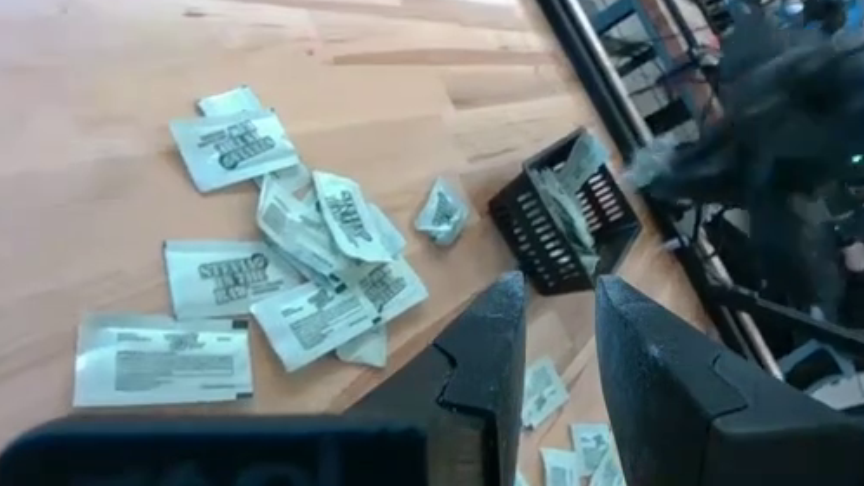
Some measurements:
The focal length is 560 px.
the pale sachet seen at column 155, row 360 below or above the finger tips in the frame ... below
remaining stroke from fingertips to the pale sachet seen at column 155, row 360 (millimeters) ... 84
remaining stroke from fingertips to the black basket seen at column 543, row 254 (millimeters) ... 297
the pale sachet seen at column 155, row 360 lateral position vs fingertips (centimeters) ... 14.9 to the left
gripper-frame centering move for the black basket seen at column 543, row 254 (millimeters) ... 10 to the right, 126 down
